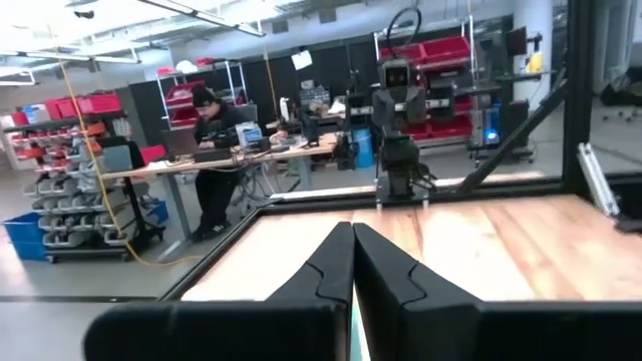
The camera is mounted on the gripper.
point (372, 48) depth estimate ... 4.401 m
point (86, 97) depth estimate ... 2.492 m
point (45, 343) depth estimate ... 1.859 m
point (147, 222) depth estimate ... 3.045 m
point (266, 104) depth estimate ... 4.798 m
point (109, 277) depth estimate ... 2.538 m
